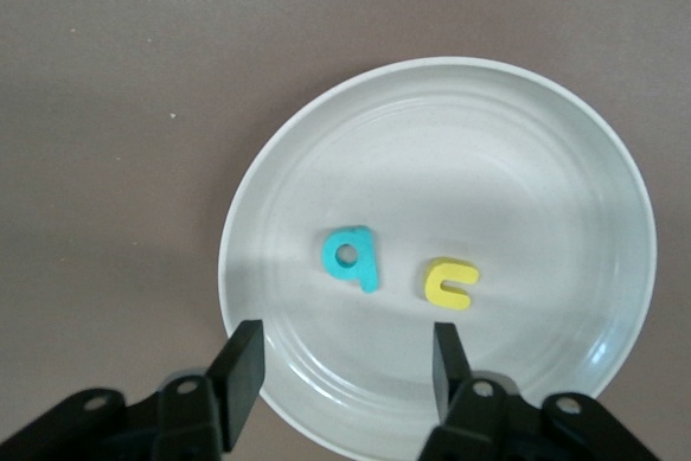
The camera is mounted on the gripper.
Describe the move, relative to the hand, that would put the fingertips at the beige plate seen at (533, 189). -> Right by 8.5 cm; up by 4.8 cm; forward by 6.2 cm.
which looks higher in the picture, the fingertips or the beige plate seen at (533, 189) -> The beige plate seen at (533, 189).
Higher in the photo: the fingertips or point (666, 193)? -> Point (666, 193).
